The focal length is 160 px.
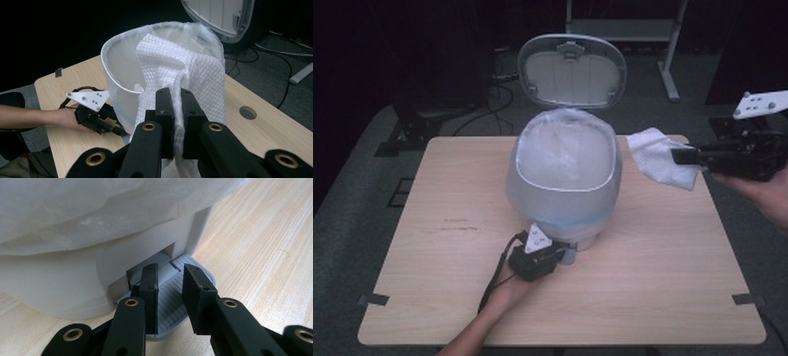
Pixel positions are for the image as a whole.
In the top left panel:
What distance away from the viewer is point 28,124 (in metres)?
0.392

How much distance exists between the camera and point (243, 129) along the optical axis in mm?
444

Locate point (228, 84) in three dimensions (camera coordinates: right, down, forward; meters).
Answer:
(0.256, -0.016, 0.557)

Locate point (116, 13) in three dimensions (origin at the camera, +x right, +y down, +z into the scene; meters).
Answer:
(-0.317, -0.606, 1.281)

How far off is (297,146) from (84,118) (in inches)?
21.19

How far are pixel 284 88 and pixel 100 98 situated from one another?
1.699 meters

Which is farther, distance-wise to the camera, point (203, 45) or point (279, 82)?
point (279, 82)

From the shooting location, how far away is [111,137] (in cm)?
43.6

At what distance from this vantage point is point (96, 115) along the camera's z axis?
0.386 meters

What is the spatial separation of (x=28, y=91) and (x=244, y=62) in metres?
2.122

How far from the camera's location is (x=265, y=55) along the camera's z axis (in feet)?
5.859

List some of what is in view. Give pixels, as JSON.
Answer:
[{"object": "cloth", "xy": [177, 58]}]

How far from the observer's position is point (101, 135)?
1.447 feet

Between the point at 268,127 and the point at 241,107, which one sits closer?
the point at 268,127

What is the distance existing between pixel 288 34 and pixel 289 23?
13.0cm

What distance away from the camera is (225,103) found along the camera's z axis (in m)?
0.505

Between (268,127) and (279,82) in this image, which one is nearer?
(268,127)

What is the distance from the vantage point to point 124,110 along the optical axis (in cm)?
27.9
